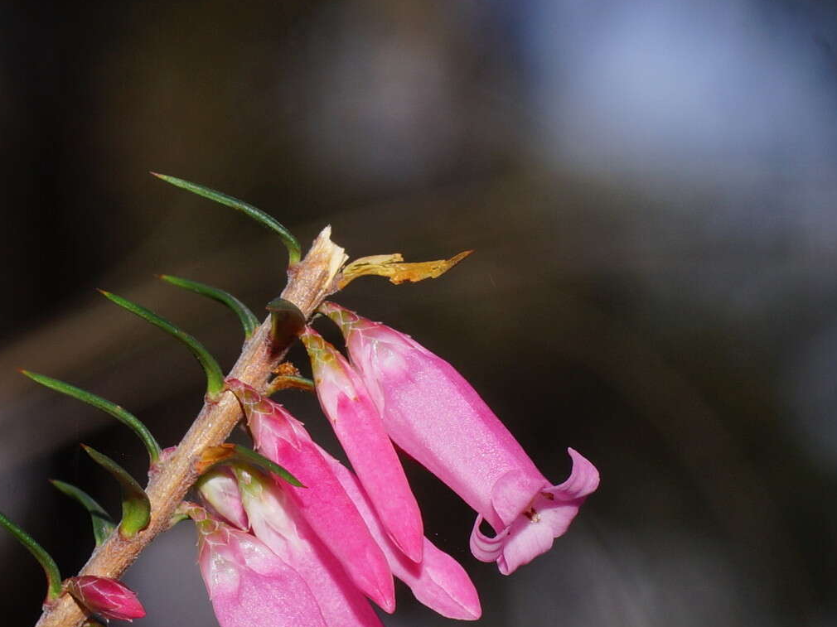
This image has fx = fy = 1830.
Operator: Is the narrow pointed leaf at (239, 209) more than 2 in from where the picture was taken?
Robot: Yep
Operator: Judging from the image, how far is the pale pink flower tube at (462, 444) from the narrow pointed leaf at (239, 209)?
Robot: 0.9 in
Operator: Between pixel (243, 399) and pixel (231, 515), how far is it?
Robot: 0.4 in
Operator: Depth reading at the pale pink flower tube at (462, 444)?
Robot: 4.4 in
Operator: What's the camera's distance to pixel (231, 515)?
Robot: 4.2 in
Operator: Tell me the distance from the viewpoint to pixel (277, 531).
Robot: 4.2 in
